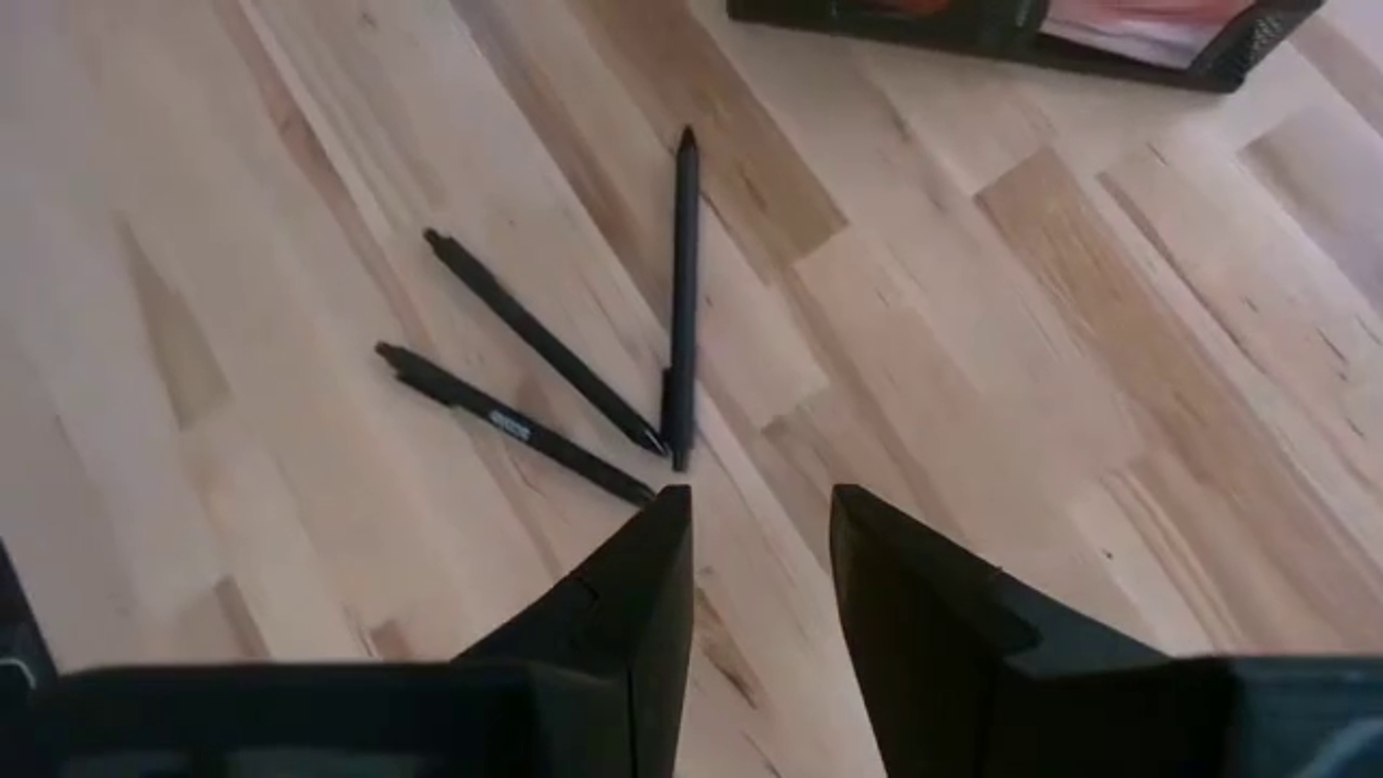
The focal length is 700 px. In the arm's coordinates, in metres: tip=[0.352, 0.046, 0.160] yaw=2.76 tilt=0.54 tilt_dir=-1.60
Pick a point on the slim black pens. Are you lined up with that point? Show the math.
Slim black pens: pixel (513, 424)
Going straight down, the gripper lands at: (819, 496)
Offset right in the image ~ -0.122 m
Offset up in the image ~ 0.028 m
Image right, in the arm's axes = (cos(yaw), sin(yaw)) = (cos(2.76), sin(2.76)) = (-0.928, 0.372)
Image up, in the arm's axes = (-sin(yaw), cos(yaw)) = (-0.372, -0.928)
Move = offset right * image right + offset up * image up = -0.122 * (-0.928, 0.372) + 0.028 * (-0.372, -0.928) = (0.103, -0.071) m
New position = tip + move = (0.352, 0.046) + (0.103, -0.071) = (0.455, -0.025) m
Distance to move = sqrt(0.103**2 + (-0.071)**2) = 0.125 m
Lined up (within 0.02 m)? 0.125 >= 0.02, so no
